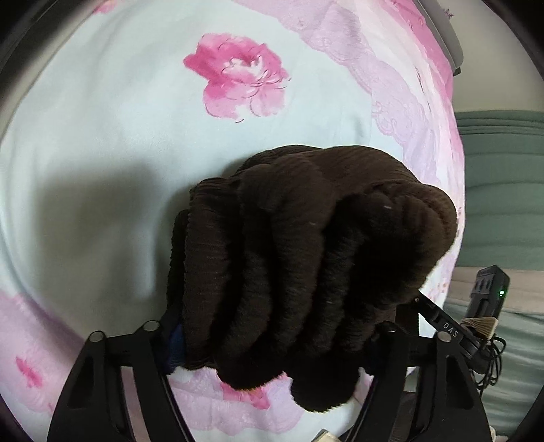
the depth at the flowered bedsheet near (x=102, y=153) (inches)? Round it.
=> about 3 inches
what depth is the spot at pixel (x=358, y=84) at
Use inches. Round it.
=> about 6 inches
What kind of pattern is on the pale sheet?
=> It has pink flowers printed on a white background.
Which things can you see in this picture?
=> dark brown cloth, floral sheet, black gripper fingers, black mechanical part with cables, grey-green panels
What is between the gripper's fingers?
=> bunched dark brown fabric
